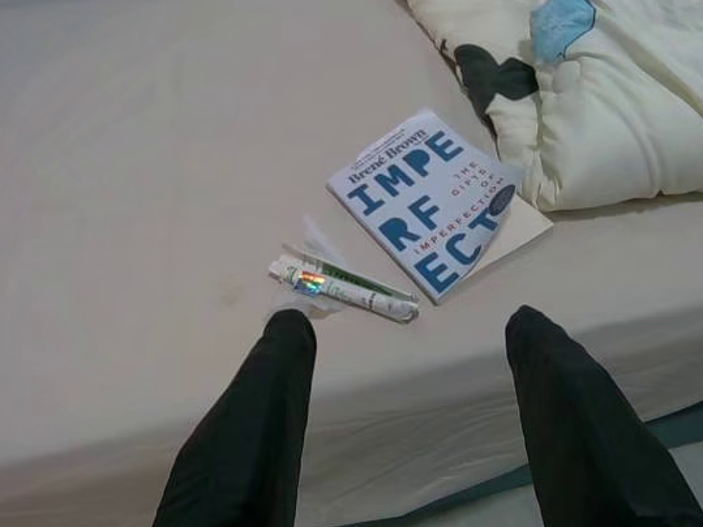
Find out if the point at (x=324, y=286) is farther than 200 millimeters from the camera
Yes

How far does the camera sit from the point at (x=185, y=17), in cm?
It's about 86.2 centimeters away.

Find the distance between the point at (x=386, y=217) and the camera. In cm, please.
The point at (x=386, y=217) sits about 51.8 centimeters away.

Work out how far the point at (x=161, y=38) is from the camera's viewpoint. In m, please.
Depth: 0.830 meters.

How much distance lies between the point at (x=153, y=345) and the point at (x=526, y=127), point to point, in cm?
Looks like 42.1 centimeters.

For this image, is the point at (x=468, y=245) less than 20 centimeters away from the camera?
No

